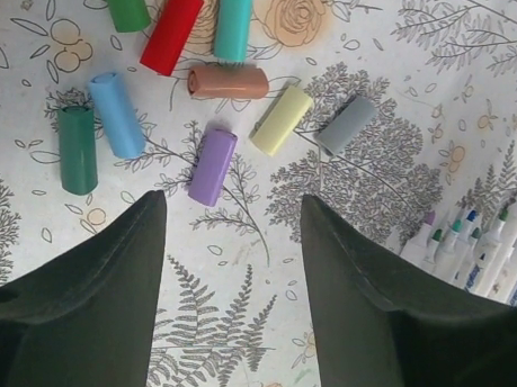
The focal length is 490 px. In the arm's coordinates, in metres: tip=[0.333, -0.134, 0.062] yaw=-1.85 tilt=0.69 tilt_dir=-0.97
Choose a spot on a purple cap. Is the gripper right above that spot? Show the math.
Purple cap: at (219, 143)
Spot straight below the gripper: (174, 147)
Gap right in the picture ≈ 0.015 m
Gap up in the picture ≈ 0.002 m
Picture right, in the arm's axes = (cos(yaw), sin(yaw)) = (cos(-1.85), sin(-1.85)) = (-0.276, -0.961)
Picture up, in the arm's axes = (-sin(yaw), cos(yaw)) = (0.961, -0.276)
Move = gap right × picture right + gap up × picture up = 0.015 × (-0.276, -0.961) + 0.002 × (0.961, -0.276) = (-0.002, -0.015) m
Target = tip + move = (0.333, -0.134) + (-0.002, -0.015) = (0.331, -0.149) m
Distance to move = √((-0.002)² + (-0.015)²) = 0.015 m
Lined up (within 0.02 m)? 0.015 < 0.02, so yes
